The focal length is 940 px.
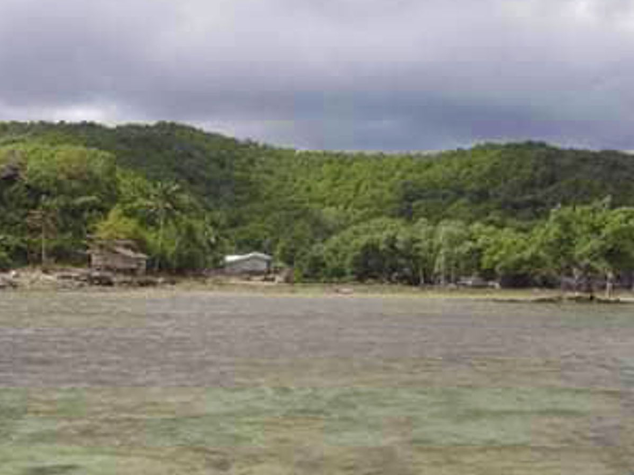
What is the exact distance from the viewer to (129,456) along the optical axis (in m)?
12.3

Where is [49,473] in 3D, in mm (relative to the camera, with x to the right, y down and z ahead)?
(-3213, 2841, 11140)

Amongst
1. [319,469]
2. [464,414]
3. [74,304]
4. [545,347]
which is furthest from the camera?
[74,304]

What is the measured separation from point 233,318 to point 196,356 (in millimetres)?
23723

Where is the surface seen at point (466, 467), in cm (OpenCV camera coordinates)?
(191, 296, 1215)

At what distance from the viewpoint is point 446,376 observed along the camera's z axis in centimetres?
2334

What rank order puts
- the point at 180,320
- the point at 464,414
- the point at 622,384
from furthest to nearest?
the point at 180,320
the point at 622,384
the point at 464,414

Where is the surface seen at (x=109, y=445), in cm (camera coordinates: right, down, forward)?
(-291, 292, 1306)

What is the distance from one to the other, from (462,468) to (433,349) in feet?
66.7

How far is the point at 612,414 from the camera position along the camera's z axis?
17.5 metres

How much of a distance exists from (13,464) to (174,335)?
25380 millimetres

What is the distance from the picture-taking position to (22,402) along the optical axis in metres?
16.9

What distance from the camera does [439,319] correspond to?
55071 millimetres

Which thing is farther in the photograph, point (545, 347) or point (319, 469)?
point (545, 347)

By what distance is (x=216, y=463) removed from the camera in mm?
12024

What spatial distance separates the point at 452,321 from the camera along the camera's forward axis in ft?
172

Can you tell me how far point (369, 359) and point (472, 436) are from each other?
13114mm

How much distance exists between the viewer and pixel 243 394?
62.4ft

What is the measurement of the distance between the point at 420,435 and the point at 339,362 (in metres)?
12.2

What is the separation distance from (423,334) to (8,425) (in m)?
27.4

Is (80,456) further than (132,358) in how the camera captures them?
No

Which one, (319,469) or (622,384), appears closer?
(319,469)

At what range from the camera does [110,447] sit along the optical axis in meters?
12.9
